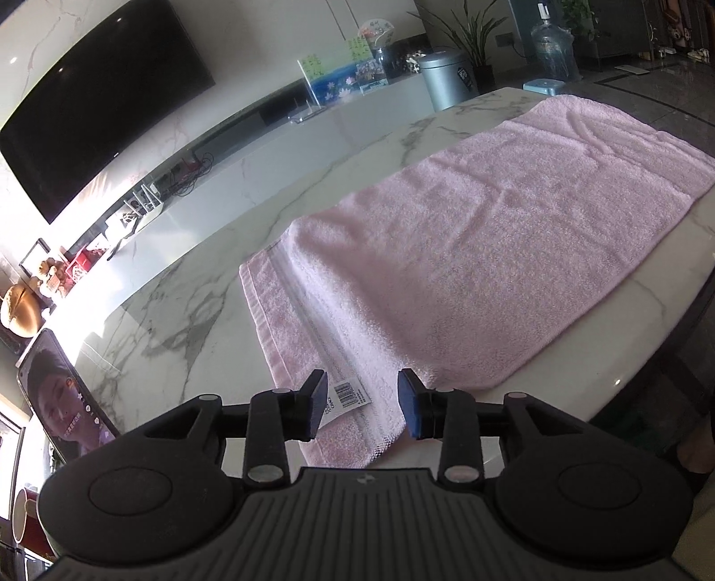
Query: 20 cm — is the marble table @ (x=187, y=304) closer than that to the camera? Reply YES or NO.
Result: NO
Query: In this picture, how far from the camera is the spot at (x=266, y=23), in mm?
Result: around 1129 mm
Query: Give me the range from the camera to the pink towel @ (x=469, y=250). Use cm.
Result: around 29.2 cm
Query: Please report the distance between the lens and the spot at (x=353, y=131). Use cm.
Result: around 140.7 cm
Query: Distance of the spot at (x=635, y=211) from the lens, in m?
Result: around 0.240 m
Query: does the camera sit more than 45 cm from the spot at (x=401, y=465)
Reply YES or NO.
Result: NO
